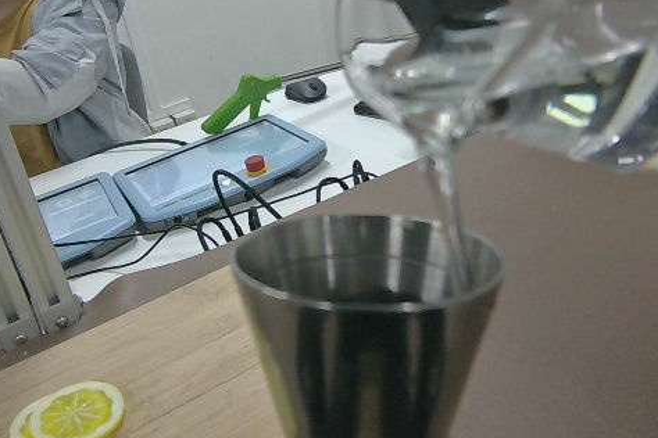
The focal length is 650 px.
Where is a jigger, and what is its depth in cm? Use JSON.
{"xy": [363, 327], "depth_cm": 9.4}
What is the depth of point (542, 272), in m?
0.50
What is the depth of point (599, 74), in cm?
11.8
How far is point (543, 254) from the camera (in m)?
0.52
